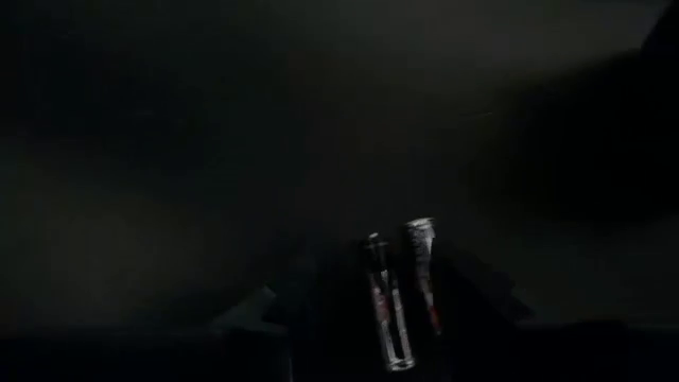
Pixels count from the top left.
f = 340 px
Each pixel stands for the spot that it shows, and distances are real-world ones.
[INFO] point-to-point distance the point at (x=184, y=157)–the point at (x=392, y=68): 9.1 cm
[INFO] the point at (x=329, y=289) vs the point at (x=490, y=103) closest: the point at (x=329, y=289)
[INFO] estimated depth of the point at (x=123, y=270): 11.8 cm
